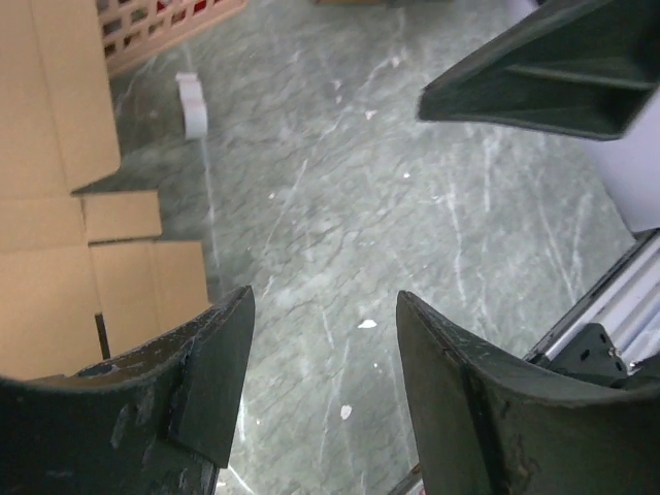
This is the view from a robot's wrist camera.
i need the depth for the point at [453, 450]
(in mm) Answer: 89 millimetres
Tell me the distance from the viewpoint to the point at [277, 326]. (in mm) Answer: 310 millimetres
how far apart the point at [453, 450] and the point at [538, 95]
(in mm) Answer: 135 millimetres
